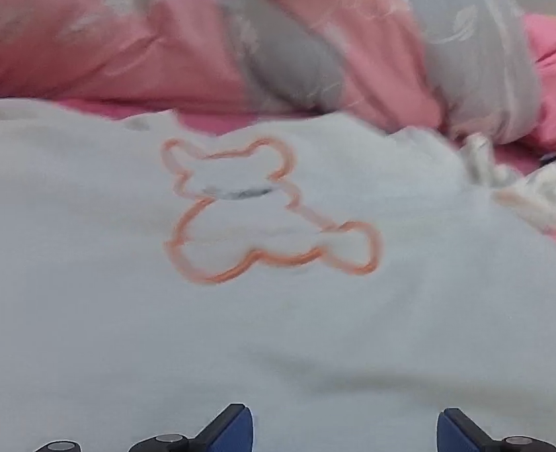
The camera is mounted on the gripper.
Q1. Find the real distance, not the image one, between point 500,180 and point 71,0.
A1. Point 500,180 and point 71,0 sit about 19.0 inches from each other.

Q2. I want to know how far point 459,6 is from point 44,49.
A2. The distance of point 459,6 from point 44,49 is about 19.7 inches.

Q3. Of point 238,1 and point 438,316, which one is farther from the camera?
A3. Comparing point 438,316 with point 238,1, the object at greater depth is point 238,1.

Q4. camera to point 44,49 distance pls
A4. The depth of point 44,49 is 16.6 inches.

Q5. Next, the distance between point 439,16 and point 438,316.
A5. The straight-line distance between point 439,16 and point 438,316 is 18.1 inches.

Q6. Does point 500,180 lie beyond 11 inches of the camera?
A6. Yes

